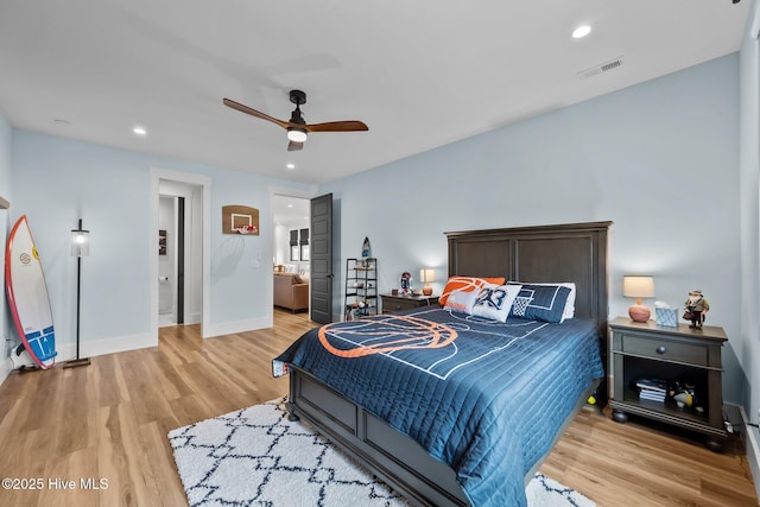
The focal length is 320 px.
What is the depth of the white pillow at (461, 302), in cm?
311.5
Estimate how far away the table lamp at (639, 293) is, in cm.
255.7
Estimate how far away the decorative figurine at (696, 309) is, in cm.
232.4
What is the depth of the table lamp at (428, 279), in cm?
424.6
